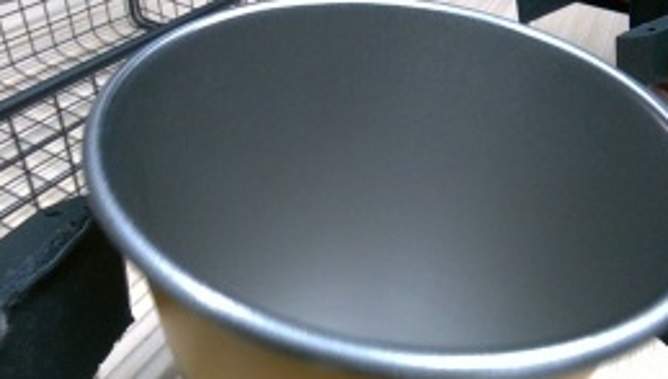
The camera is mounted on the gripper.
* **depth of the cup located at (408, 253):** 13.4 centimetres
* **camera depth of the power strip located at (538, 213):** Power strip not found
